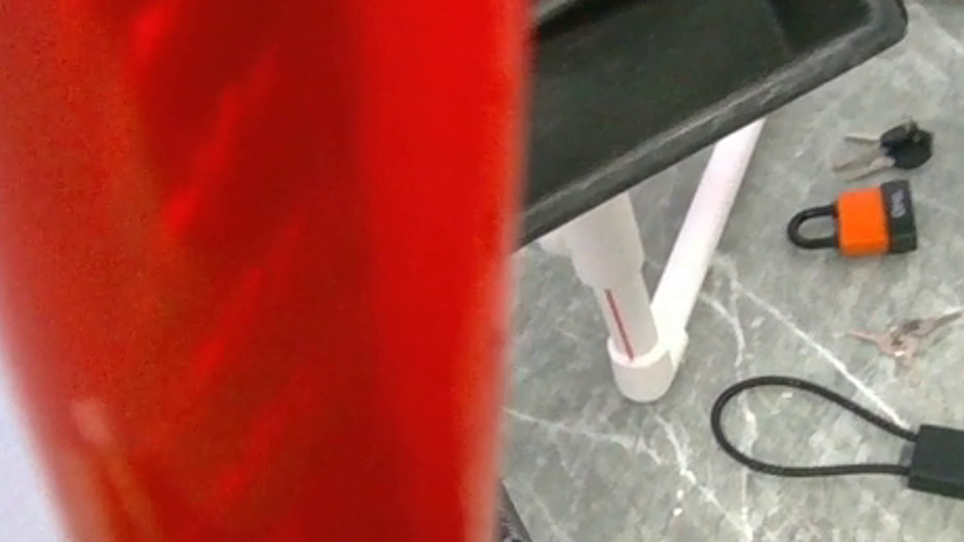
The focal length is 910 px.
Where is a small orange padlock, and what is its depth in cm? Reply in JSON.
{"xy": [870, 212], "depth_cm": 54.1}
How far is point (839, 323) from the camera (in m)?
0.529
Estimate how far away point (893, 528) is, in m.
0.455
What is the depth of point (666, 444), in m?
0.521
